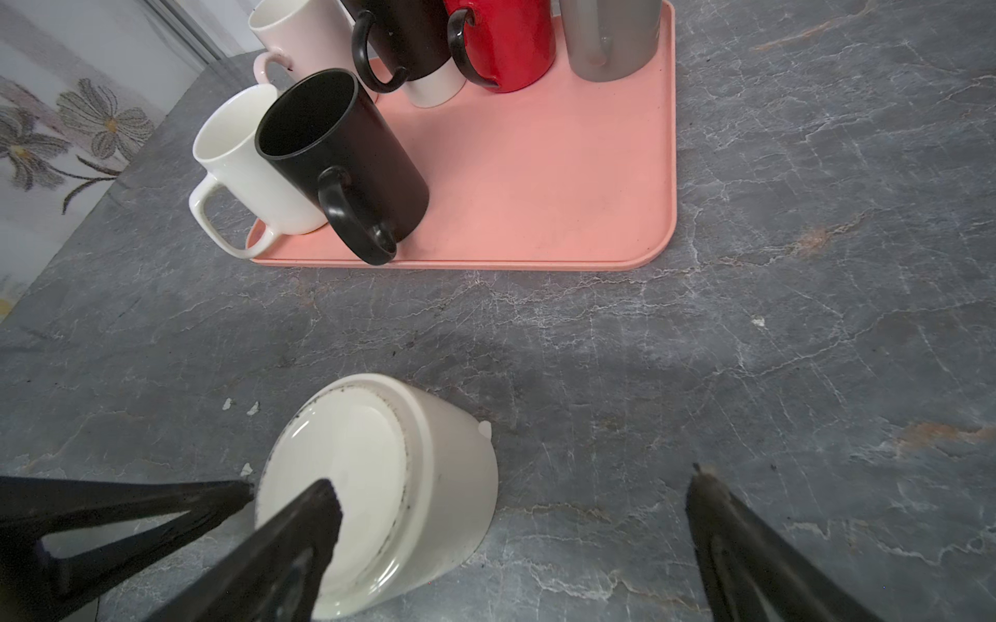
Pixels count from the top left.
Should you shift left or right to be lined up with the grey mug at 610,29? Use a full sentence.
The grey mug at 610,29 is positioned to the gripper's right.

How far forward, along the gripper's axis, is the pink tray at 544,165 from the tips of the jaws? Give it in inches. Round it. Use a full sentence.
The axial distance from the jaws to the pink tray at 544,165 is 9 in.

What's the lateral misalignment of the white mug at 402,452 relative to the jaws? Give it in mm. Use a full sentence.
With respect to the gripper tips, the lateral displacement of the white mug at 402,452 is 39 mm left.

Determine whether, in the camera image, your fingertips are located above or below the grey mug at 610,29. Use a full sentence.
In the camera image, the fingertips are below the grey mug at 610,29.

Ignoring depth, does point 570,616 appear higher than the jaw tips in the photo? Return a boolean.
False.

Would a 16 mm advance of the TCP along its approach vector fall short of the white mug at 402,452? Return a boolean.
True

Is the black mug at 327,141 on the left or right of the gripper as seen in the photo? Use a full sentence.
To reach the black mug at 327,141, the hand has to go left.

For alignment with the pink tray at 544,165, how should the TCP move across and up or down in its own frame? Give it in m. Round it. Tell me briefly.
Shift 0.03 m right and 0.05 m up.

